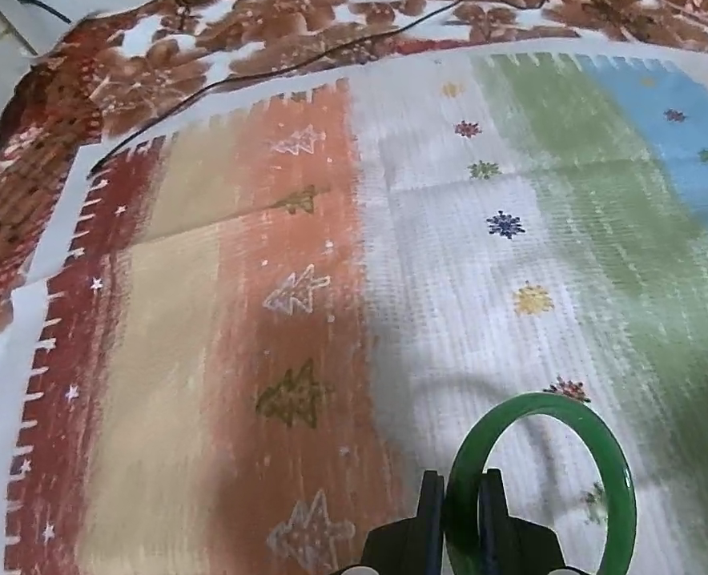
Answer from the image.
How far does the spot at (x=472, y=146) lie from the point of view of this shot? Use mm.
Measured from the camera, the spot at (x=472, y=146) is 348 mm away.
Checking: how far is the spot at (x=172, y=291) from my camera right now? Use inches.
The spot at (x=172, y=291) is at a depth of 12.4 in.
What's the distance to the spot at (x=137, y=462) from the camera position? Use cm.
The depth of the spot at (x=137, y=462) is 24.2 cm.
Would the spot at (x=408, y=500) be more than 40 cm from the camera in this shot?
no
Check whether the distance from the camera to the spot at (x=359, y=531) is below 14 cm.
no
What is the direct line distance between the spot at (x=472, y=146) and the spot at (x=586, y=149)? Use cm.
The distance of the spot at (x=472, y=146) from the spot at (x=586, y=149) is about 8.5 cm.
